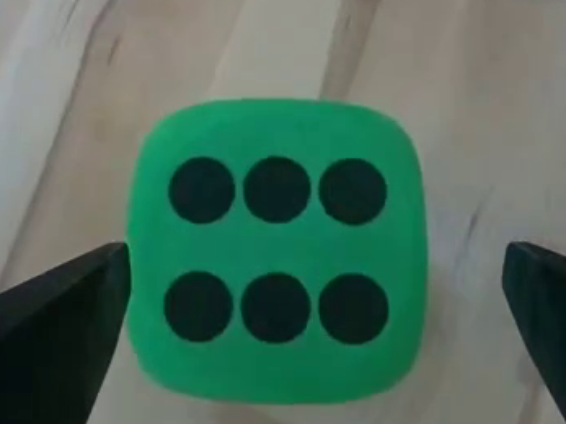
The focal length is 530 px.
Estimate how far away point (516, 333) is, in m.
0.202
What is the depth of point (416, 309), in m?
0.131
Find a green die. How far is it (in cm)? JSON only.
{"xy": [276, 250], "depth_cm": 13.1}
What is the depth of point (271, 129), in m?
0.136
